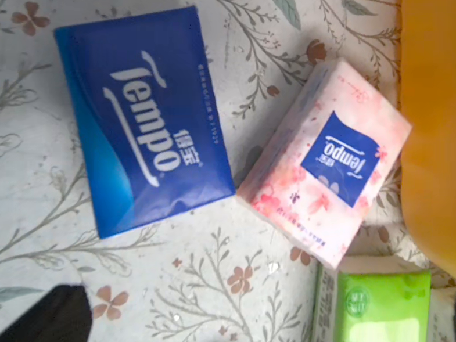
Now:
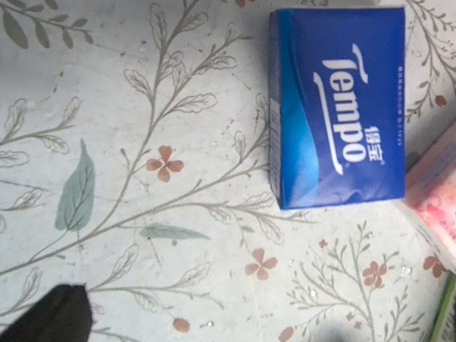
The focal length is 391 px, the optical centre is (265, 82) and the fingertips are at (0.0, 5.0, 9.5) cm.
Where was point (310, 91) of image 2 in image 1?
[103, 107]
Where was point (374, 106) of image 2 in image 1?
[179, 109]
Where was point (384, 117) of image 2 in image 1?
[193, 118]
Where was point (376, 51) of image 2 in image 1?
[170, 54]
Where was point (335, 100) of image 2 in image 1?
[134, 112]
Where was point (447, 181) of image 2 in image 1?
[277, 167]
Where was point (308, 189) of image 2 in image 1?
[124, 211]
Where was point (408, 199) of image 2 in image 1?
[244, 195]
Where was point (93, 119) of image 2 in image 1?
out of view
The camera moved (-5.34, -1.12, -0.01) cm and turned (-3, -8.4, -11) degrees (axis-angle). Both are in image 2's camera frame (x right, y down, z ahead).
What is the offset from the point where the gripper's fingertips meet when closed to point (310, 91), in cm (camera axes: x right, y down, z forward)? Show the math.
Match in image 1: (103, 107)
Lens distortion: small
Corrected for the turn = (103, 107) rotated by (3, 8.4, 11) degrees = (167, 61)
Disparity in x = 167 - 310 = -143 px
Pixels from centre = 167 - 265 = -98 px
Depth = (focal length * move right - pixels from centre * move ahead) / disparity = (391 * (-5.34) - (-98) * (-0.01)) / (-143) = (-2087.94 - 0.98) / (-143) = -2088.92 / (-143) = 14.6 cm
Right of the camera = (x - centre x) * depth / focal length = (310 - 265) * 14.6 / 391 = 1.7 cm
Down from the camera = (y - centre y) * depth / focal length = (91 - 82) * 14.6 / 391 = 0.3 cm
Offset = (right, down, depth) - fingertips = (1.7, 0.3, 14.6) - (0.0, 5.0, 9.5) = (1.7, -4.7, 5.1) cm
Would closing now pinch that exact spot? no
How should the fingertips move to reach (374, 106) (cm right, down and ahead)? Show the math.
Match in image 1: (179, 109)
Lens distortion: small
Corrected for the turn = (179, 109) rotated by (3, 8.4, 11) degrees = (236, 77)
Disparity in x = 236 - 374 = -138 px
Pixels from centre = 236 - 265 = -29 px
Depth = (focal length * move right - pixels from centre * move ahead) / disparity = (391 * (-5.34) - (-29) * (-0.01)) / (-138) = (-2087.94 - 0.29) / (-138) = -2088.23 / (-138) = 15.1 cm
Right of the camera = (x - centre x) * depth / focal length = (374 - 265) * 15.1 / 391 = 4.2 cm
Down from the camera = (y - centre y) * depth / focal length = (106 - 82) * 15.1 / 391 = 0.9 cm
Offset = (right, down, depth) - fingertips = (4.2, 0.9, 15.1) - (0.0, 5.0, 9.5) = (4.2, -4.1, 5.6) cm
Would closing now pinch that exact spot? no
